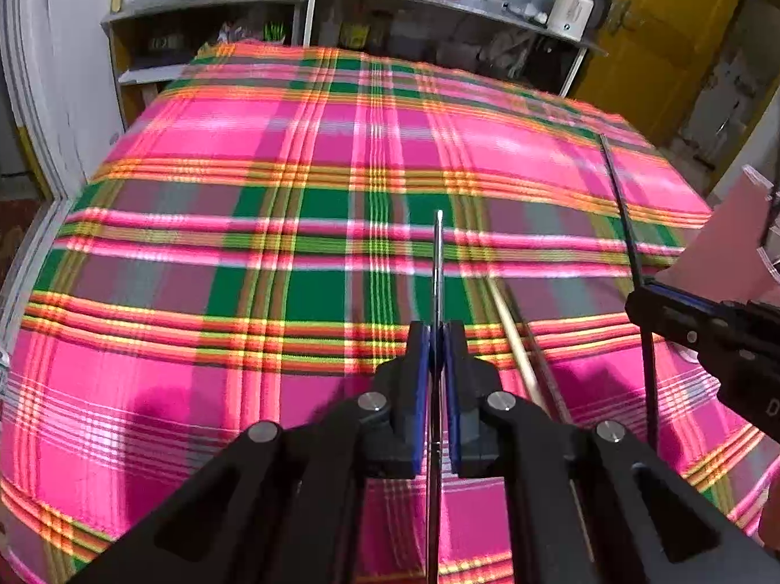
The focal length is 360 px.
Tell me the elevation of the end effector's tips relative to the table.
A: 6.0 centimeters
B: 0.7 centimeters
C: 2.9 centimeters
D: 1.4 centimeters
A: 6.0 centimeters
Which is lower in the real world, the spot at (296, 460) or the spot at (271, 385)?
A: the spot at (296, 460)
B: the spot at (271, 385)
B: the spot at (271, 385)
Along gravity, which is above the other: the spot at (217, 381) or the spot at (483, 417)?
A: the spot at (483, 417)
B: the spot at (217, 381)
A: the spot at (483, 417)
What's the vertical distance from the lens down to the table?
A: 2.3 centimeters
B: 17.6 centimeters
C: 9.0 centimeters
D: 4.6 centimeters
B: 17.6 centimeters
